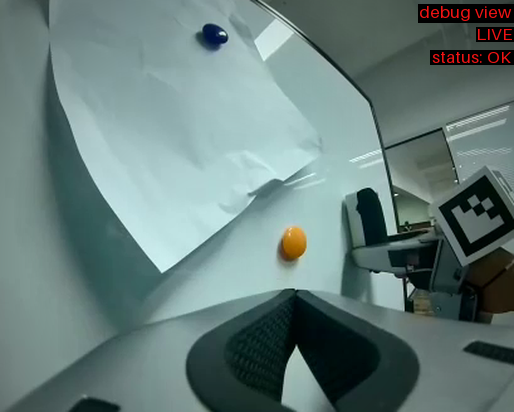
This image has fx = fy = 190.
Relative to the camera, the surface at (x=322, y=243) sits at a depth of 8.1 inches.
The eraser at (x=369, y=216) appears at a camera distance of 8.7 inches.
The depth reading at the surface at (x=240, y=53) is 7.1 inches.
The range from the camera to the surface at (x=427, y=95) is 57.2 inches.
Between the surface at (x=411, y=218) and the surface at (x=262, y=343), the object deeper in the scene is the surface at (x=411, y=218).
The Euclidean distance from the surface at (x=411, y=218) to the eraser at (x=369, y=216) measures 116.5 inches.
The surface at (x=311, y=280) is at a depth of 7.3 inches.
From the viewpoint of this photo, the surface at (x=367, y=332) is 2.3 inches away.
